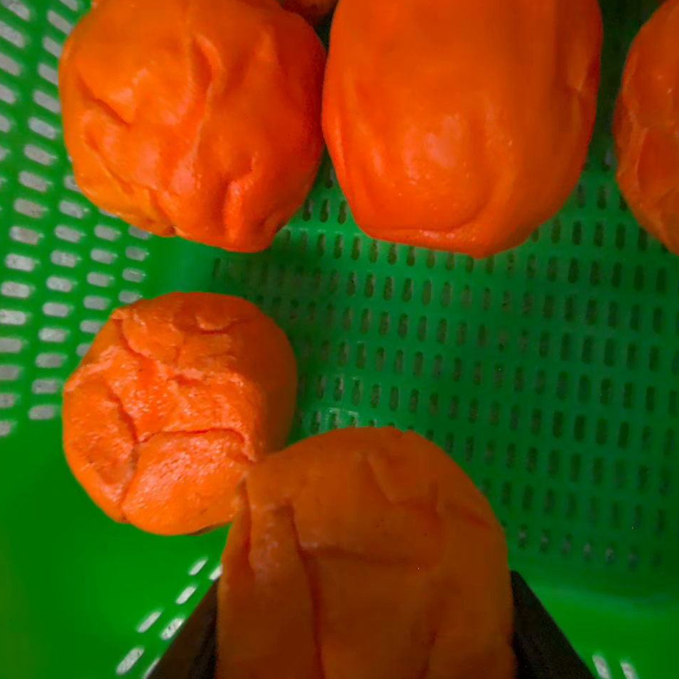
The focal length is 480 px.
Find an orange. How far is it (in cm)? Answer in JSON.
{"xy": [468, 25], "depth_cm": 10.0}
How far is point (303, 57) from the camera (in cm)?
12.8
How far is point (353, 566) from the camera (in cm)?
6.9
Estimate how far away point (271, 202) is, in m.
0.131
